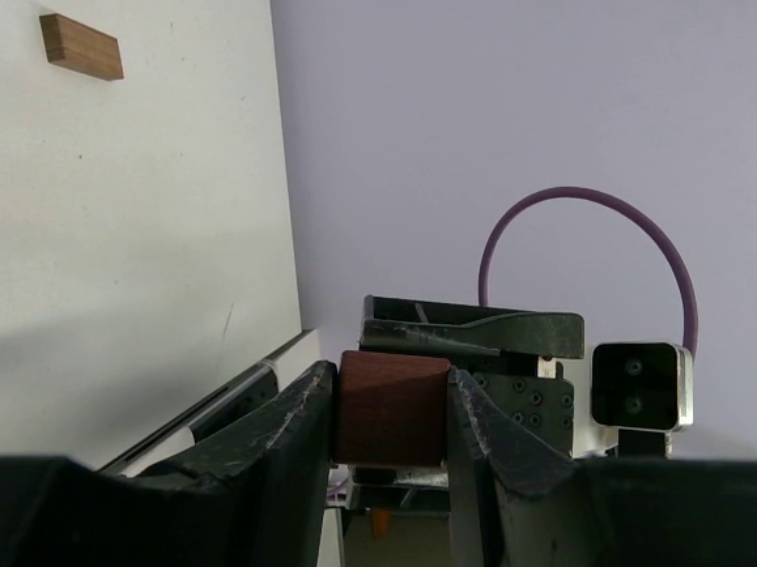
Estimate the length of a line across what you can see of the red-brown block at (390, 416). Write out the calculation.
True span ≈ 3.0 cm
Endpoints: (387, 466), (396, 354)
Span in pixels = √((396 − 387)² + (466 − 354)²) = 112 px
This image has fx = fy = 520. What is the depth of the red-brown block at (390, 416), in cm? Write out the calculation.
Distance = focal length × true span ÷ span in pixels = 520 × 3.0 ÷ 112 = 13.9 cm
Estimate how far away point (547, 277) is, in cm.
79.7
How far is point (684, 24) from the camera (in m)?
0.697
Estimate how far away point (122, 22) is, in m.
0.425
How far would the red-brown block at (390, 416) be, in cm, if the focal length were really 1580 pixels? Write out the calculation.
Distance = focal length × true span ÷ span in pixels = 1580 × 3.0 ÷ 112 = 42.3 cm
